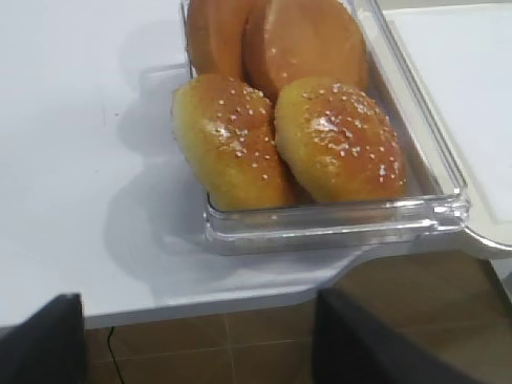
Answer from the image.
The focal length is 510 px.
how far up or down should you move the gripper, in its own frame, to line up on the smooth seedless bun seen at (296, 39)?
up: 6.2 cm
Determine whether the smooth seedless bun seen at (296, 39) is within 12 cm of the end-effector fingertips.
no
